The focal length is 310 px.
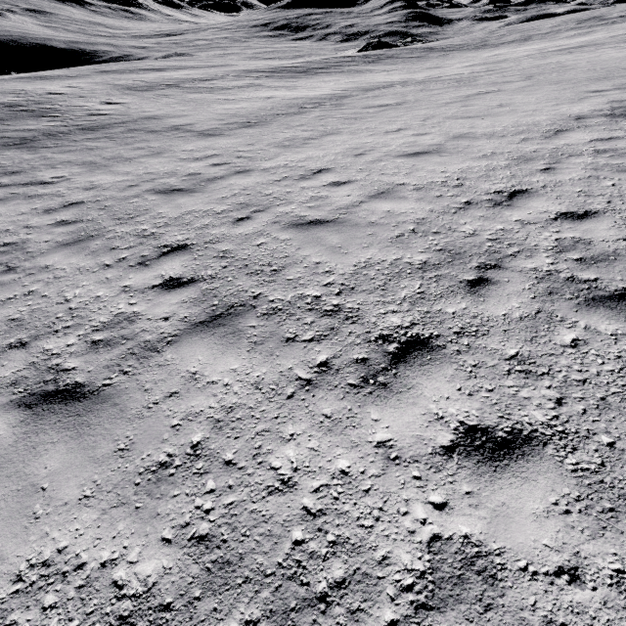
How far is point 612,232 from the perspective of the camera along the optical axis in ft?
13.5

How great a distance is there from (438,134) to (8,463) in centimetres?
1064

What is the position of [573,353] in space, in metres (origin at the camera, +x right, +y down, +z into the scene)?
(2.35, 0.37, 2.82)

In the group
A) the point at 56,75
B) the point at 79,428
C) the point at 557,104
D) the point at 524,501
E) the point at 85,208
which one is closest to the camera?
the point at 524,501

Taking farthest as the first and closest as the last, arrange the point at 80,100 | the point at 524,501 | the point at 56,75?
the point at 56,75
the point at 80,100
the point at 524,501

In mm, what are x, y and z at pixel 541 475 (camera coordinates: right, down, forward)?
(1552, 1107, 2127)

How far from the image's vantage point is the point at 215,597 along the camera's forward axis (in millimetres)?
1874

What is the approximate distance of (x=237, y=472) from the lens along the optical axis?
2.41 m

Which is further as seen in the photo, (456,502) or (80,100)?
(80,100)

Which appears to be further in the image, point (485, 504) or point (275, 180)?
point (275, 180)

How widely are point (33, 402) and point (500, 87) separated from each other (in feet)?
60.0

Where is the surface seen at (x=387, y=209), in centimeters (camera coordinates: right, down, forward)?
(130, -180, 545)

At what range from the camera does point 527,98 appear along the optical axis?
36.0 ft

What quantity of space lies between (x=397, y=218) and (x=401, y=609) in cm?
478

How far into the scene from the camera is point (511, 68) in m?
18.5

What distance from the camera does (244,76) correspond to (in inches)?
1029

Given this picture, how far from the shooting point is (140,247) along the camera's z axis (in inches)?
213

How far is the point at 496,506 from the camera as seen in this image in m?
2.03

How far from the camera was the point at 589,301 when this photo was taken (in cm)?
326

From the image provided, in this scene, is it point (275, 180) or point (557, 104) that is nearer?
point (275, 180)

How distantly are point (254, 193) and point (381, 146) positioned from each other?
403 cm

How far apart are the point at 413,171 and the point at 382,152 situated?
176 centimetres

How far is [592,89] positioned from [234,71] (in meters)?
28.5
